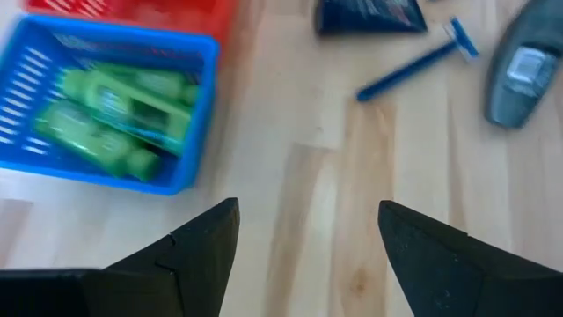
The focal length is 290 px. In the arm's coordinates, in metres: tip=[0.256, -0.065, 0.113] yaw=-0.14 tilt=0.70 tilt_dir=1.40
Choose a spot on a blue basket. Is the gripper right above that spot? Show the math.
Blue basket: at (198, 109)
Going straight down, the gripper lands at: (292, 238)
Offset right in the image ≈ -0.068 m
Offset up in the image ≈ 0.080 m
Image right, in the arm's axes = (cos(yaw), sin(yaw)) = (cos(-0.14), sin(-0.14)) = (0.990, -0.140)
Image up, in the arm's axes = (-sin(yaw), cos(yaw)) = (0.140, 0.990)
Move = offset right × image right + offset up × image up = -0.068 × (0.990, -0.140) + 0.080 × (0.140, 0.990) = (-0.056, 0.089) m
New position = tip + move = (0.256, -0.065) + (-0.056, 0.089) = (0.200, 0.024) m
Length of the move = √((-0.056)² + 0.089²) = 0.105 m
Lined up (within 0.02 m)? 0.105 ≥ 0.02, so no
